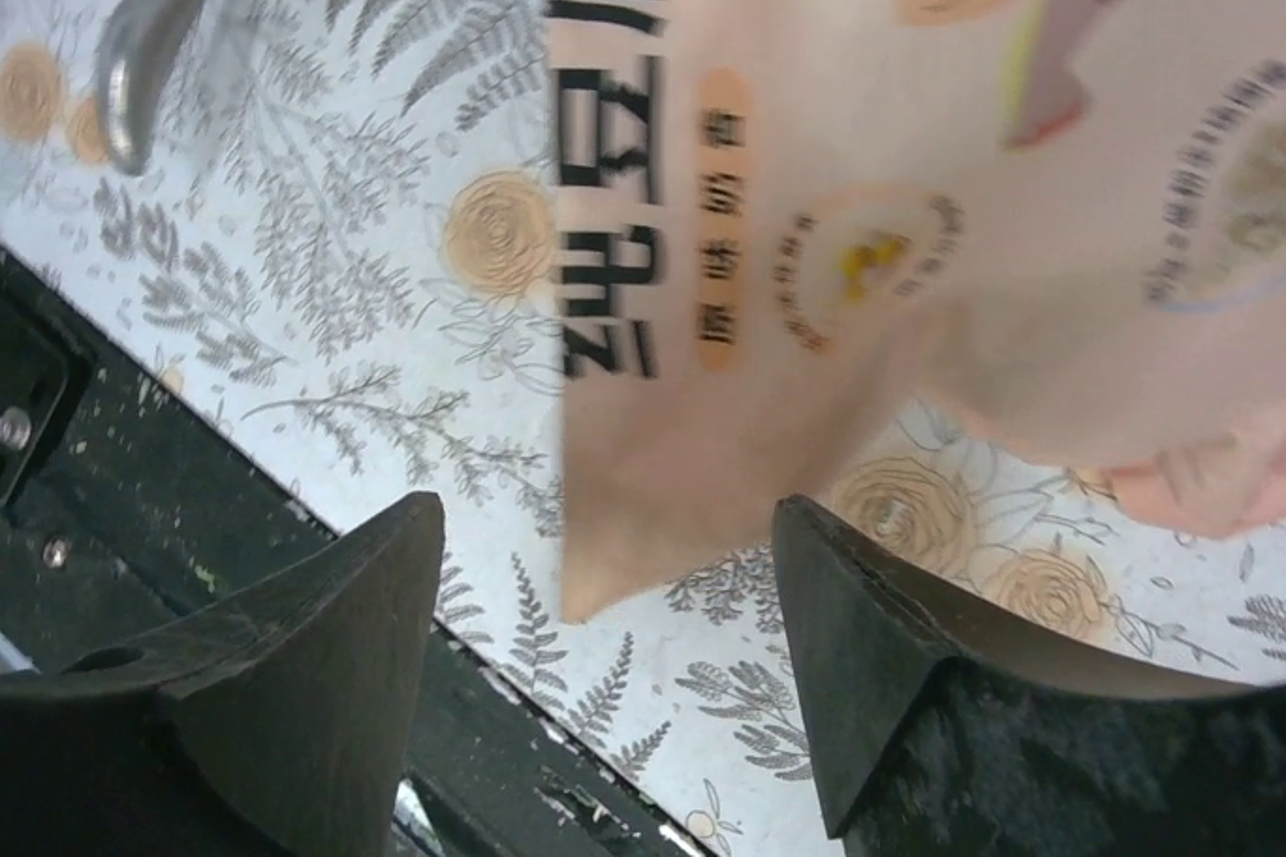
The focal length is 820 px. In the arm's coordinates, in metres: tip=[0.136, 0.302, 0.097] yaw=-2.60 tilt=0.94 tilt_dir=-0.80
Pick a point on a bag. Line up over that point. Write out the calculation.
Bag: pixel (993, 185)
Where the gripper would land: (704, 486)
Gap right in the picture ~ 0.068 m
Gap up in the picture ~ 0.058 m
Picture right, in the arm's axes = (cos(yaw), sin(yaw)) = (cos(-2.60), sin(-2.60)) = (-0.857, -0.516)
Picture up, in the arm's axes = (-sin(yaw), cos(yaw)) = (0.516, -0.857)
Move = gap right * picture right + gap up * picture up = 0.068 * (-0.857, -0.516) + 0.058 * (0.516, -0.857) = (-0.028, -0.085) m
Goal = tip + move = (0.136, 0.302) + (-0.028, -0.085) = (0.108, 0.217) m
Length of the move = sqrt((-0.028)**2 + (-0.085)**2) = 0.089 m
Lined up already (within 0.02 m)? 0.089 >= 0.02, so no
